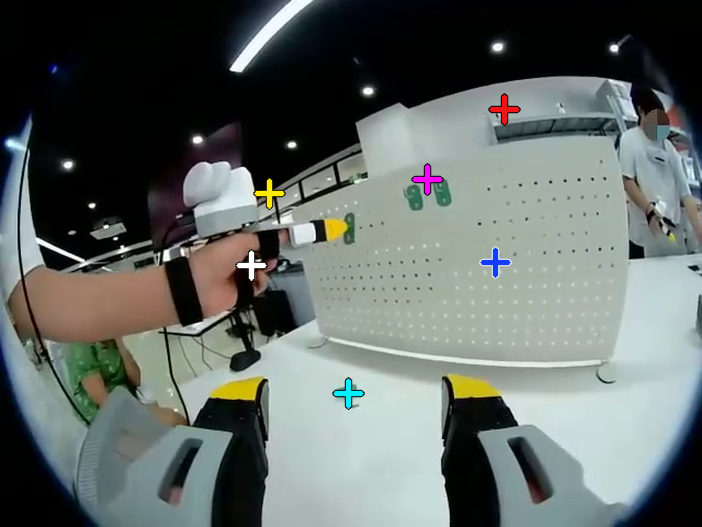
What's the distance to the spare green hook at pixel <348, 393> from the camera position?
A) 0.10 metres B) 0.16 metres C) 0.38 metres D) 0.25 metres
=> C
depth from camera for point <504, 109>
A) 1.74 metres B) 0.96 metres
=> A
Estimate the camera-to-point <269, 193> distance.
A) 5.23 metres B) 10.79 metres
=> A
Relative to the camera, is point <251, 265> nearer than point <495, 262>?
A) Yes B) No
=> A
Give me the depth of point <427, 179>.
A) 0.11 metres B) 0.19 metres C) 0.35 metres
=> C
